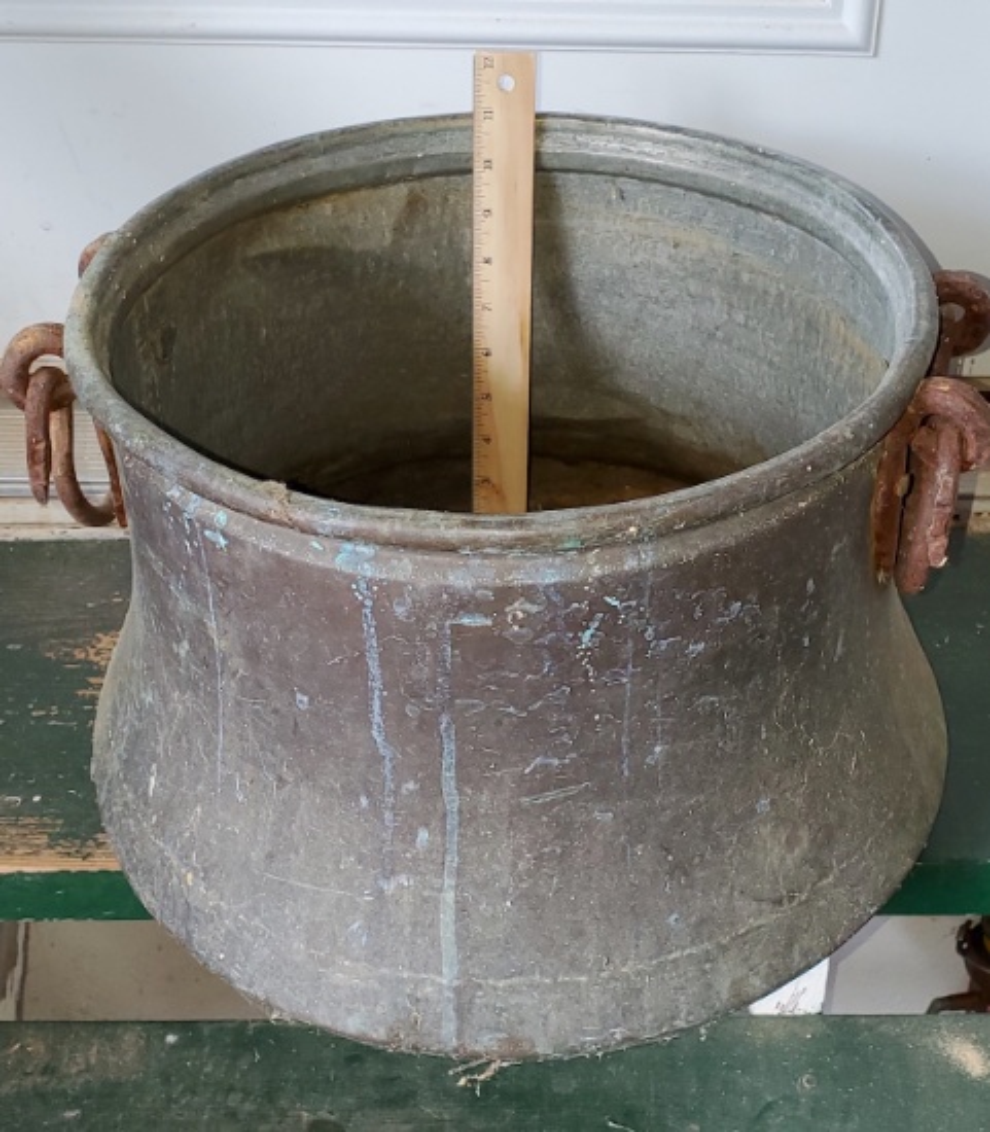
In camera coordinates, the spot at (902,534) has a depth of 44 inches.
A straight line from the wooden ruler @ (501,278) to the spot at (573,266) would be 2 inches long.
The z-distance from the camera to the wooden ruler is 50 inches.
